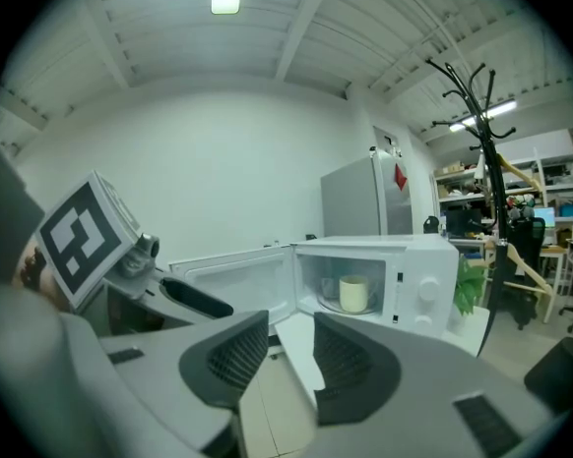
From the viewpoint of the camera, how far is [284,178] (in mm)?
1173

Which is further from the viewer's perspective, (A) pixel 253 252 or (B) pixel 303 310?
(B) pixel 303 310

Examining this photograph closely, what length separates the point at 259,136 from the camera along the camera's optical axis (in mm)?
1116

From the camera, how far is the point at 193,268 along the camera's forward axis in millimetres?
304

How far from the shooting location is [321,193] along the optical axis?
1273mm

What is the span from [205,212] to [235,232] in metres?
0.257

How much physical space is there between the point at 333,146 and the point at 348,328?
1.628 meters

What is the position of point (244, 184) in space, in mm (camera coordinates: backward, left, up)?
(-1068, 312, 335)

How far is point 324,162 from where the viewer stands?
1313 millimetres

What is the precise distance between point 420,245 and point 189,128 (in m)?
1.487

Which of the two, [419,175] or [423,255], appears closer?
[423,255]

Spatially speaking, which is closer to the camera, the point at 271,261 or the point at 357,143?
the point at 271,261

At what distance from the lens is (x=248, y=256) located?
38.8 centimetres

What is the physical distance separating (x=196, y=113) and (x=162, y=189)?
2.233ft

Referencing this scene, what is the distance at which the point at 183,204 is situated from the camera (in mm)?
916

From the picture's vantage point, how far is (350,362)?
59 millimetres

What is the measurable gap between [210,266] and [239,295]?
0.120 metres

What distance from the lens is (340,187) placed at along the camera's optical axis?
3.405 feet

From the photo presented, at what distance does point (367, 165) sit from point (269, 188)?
2.341 feet

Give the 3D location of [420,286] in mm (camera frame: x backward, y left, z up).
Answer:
(-194, -235, -99)

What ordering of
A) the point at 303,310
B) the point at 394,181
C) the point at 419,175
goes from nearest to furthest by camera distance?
the point at 303,310
the point at 394,181
the point at 419,175

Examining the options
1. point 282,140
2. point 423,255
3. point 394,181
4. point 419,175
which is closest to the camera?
point 423,255

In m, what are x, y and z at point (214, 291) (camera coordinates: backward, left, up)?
(-0.335, 0.183, -0.156)
